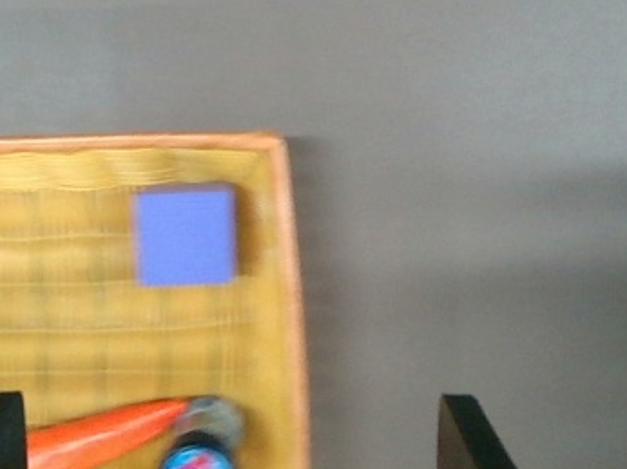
1. Going 17 centimetres along the direction the fingers point: short of the basket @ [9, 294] still?
Yes.
2. Could you work out how far sideways the hand must move to line up with the basket? (in cm)
18.6 centimetres left.
